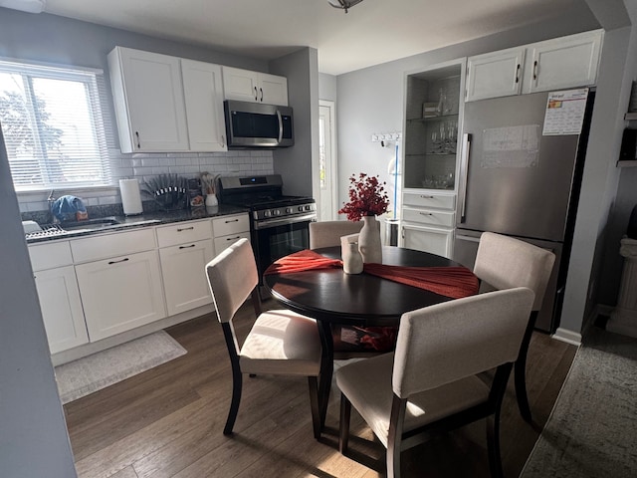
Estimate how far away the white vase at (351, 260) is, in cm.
170.5
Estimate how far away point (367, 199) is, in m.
1.73
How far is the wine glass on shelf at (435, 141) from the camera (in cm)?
343.0
